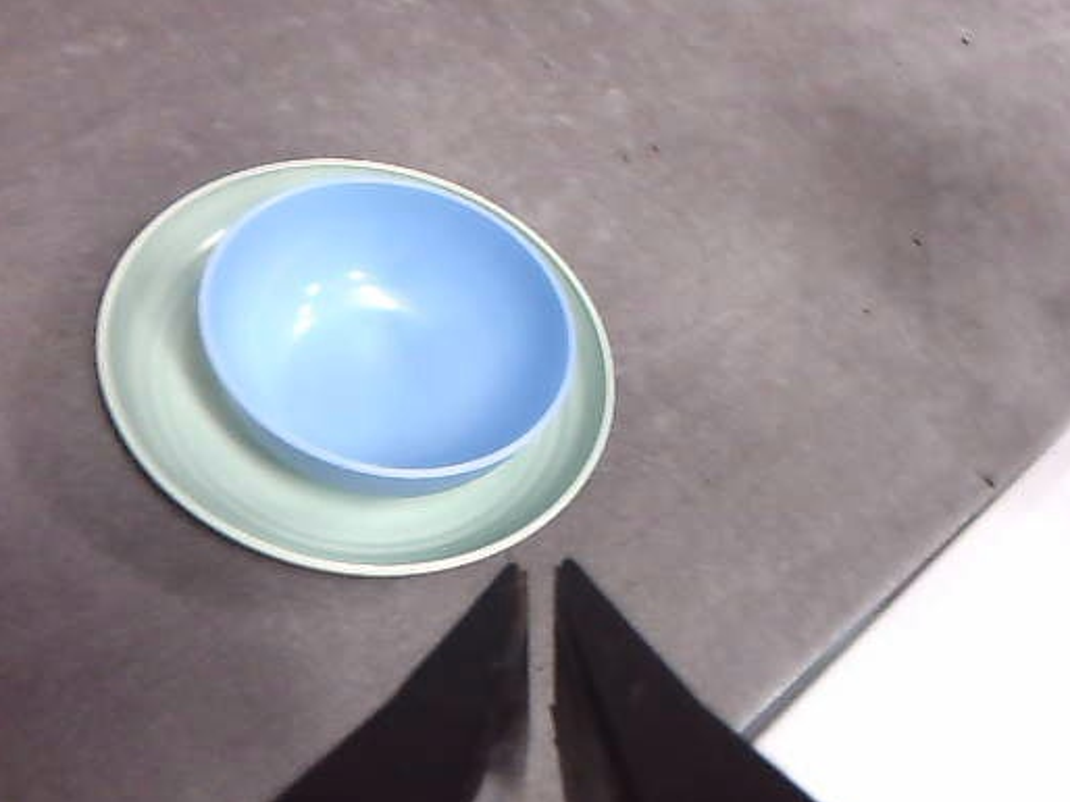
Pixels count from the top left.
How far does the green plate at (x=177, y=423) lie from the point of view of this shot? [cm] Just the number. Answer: 36.0
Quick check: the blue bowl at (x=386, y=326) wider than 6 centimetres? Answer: yes
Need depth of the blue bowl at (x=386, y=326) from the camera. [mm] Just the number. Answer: 407
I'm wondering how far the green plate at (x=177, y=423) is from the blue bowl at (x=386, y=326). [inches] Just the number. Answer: 3.7
